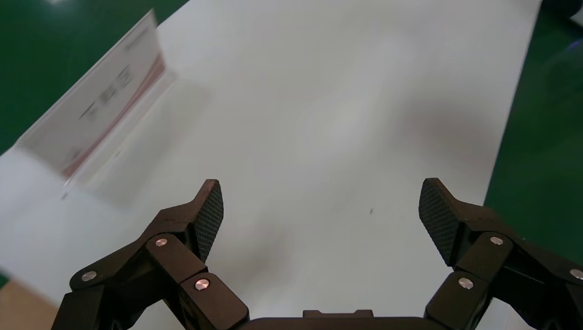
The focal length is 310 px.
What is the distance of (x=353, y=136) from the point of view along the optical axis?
0.482 metres

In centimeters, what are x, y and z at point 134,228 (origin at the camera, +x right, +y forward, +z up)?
(-18.0, 35.7, -7.3)

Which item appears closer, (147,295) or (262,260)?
(147,295)

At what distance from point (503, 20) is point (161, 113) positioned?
747mm

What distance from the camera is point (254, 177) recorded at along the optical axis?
41.5 centimetres

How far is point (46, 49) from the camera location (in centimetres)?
43.7

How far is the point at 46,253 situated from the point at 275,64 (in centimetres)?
37.6

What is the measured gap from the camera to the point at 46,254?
330 millimetres

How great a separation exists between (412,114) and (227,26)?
0.336 meters

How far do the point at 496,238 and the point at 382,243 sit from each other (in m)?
0.361

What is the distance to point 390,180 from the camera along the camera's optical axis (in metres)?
0.483

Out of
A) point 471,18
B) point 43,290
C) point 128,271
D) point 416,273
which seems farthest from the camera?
point 471,18

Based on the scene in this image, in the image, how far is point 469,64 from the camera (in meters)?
0.605

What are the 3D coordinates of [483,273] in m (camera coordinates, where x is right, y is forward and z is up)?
(0.055, 0.087, -0.031)

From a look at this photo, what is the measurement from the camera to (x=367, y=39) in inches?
21.58

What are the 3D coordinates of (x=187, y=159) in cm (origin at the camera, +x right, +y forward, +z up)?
(-13.3, 40.0, 0.6)

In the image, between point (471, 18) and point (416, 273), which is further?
point (471, 18)

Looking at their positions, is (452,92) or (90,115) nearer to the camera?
(90,115)

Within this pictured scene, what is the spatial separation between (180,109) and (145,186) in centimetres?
11.3

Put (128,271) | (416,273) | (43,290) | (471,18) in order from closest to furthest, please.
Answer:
(128,271) < (43,290) < (416,273) < (471,18)

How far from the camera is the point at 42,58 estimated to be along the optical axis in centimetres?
43.1

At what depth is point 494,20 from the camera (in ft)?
2.226

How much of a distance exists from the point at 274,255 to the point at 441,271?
25.9cm
